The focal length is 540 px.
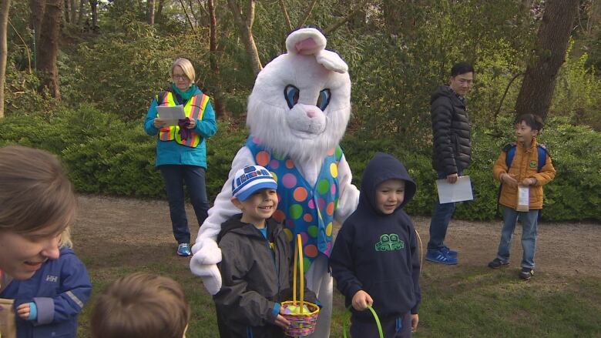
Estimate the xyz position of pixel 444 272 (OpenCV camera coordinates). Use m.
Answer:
(1.31, 0.95, 4.93)

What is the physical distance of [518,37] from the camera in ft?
23.6

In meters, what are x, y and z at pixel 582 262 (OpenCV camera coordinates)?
(2.78, 0.93, 5.35)

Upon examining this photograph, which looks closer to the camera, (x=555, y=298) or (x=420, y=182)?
(x=555, y=298)

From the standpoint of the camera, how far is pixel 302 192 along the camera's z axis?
9.09 feet

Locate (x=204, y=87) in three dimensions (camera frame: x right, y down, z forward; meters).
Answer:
(-1.79, -1.53, 10.15)

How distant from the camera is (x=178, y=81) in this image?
4617 millimetres

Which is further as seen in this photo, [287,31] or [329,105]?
[287,31]

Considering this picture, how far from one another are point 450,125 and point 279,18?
17.2ft

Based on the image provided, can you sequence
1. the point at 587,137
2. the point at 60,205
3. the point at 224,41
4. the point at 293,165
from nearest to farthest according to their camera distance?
the point at 60,205 → the point at 293,165 → the point at 587,137 → the point at 224,41

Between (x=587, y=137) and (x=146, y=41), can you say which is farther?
(x=146, y=41)

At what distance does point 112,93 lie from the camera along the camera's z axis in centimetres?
995

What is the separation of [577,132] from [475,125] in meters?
1.87

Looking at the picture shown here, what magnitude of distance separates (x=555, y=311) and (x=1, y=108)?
9318 millimetres

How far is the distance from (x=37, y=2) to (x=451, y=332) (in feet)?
40.7

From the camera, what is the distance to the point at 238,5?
8281 mm

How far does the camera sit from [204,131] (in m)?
4.64

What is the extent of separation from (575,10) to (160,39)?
7.42 metres

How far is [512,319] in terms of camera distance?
405cm

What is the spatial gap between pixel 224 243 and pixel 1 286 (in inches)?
34.6

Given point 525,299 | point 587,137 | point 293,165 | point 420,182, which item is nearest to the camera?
point 293,165

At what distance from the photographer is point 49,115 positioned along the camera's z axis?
9.65 m

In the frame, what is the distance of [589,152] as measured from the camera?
7.61m
